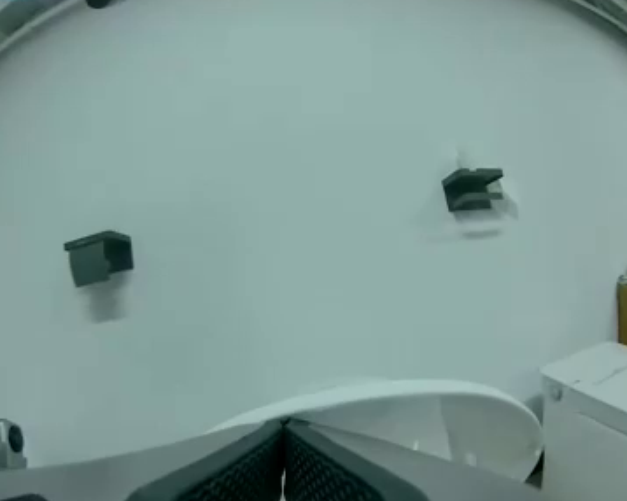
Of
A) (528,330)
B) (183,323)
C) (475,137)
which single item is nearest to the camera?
(183,323)

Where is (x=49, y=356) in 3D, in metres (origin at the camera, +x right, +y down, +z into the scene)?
(-0.902, 0.339, 0.605)

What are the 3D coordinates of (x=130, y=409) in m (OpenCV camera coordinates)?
(-0.557, 0.475, 0.607)

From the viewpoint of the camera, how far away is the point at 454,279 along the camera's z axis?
736mm

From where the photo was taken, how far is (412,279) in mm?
726

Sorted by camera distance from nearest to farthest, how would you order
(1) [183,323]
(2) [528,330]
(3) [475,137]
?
1. (1) [183,323]
2. (2) [528,330]
3. (3) [475,137]

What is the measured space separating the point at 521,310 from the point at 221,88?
3.954 ft

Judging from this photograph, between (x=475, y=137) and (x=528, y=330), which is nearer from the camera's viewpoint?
(x=528, y=330)

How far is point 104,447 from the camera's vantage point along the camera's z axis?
0.572 metres

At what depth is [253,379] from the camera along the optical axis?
65.3 cm

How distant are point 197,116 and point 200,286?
1.764 feet

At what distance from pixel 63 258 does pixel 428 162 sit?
3.980 feet

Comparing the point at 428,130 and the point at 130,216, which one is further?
the point at 428,130

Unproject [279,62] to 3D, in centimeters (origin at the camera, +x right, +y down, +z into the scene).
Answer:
(-10.3, -64.1, 80.9)

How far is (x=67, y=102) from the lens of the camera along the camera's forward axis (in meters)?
0.748

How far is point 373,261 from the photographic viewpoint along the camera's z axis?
2.380 feet

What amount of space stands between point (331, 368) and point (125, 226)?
74.1 cm

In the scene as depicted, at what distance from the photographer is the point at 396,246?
0.737m

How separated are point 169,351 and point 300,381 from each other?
38.4 cm

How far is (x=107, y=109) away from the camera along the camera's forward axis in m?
0.748

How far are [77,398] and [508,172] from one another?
5.408 ft

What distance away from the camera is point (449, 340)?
2.321 feet
